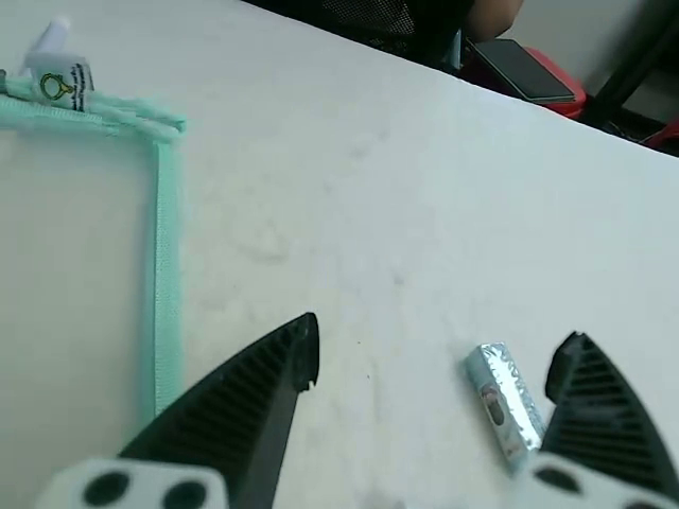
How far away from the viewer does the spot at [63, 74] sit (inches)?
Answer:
10.0
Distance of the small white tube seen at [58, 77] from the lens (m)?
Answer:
0.254
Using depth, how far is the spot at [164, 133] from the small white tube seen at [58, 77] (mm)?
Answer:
59
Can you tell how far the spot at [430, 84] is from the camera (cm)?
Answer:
38.6
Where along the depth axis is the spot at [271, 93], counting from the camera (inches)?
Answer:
12.6
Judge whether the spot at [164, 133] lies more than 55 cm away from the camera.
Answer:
no
